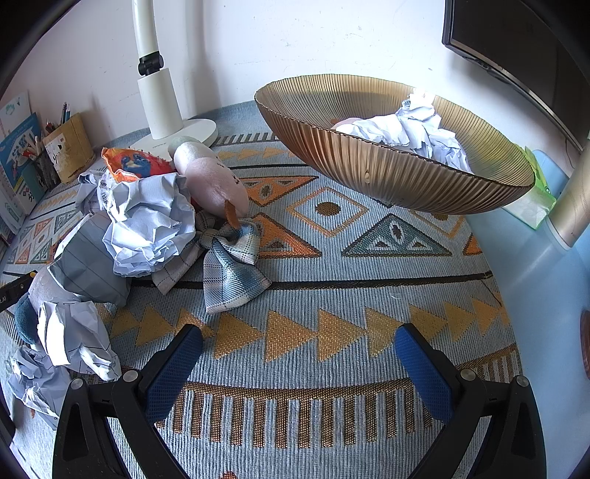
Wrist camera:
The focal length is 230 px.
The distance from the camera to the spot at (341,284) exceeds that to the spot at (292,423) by 4.6 centimetres.
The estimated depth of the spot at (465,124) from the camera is 17.6 centimetres.
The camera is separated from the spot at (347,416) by 8.5 centimetres.
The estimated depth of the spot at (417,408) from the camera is 8.3 centimetres.
